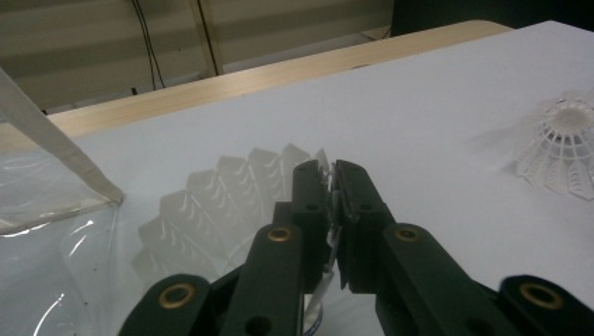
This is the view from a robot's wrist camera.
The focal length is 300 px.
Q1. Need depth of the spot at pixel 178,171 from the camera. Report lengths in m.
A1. It's roughly 0.219 m from the lens.

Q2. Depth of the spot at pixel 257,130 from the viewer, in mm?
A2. 249 mm or so.

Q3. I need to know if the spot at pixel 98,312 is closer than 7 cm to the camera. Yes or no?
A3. no

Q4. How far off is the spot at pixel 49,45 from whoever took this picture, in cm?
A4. The depth is 106.9 cm.

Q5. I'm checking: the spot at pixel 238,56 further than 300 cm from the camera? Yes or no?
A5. no

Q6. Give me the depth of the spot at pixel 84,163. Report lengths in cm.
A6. Estimated at 16.5 cm.

